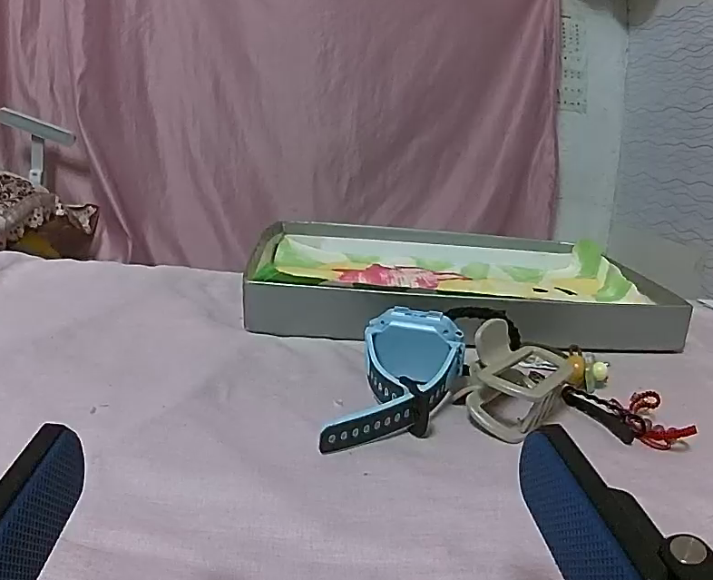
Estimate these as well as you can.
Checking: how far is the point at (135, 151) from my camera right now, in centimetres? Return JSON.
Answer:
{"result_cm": 133.4}
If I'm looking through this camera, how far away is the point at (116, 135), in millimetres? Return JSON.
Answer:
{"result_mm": 1307}
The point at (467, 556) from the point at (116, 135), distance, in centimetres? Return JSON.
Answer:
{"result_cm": 139.2}
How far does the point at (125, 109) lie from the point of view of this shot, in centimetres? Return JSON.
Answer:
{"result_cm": 129.9}
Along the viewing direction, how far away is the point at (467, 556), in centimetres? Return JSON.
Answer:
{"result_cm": 18.5}
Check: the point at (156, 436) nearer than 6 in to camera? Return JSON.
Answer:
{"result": false}
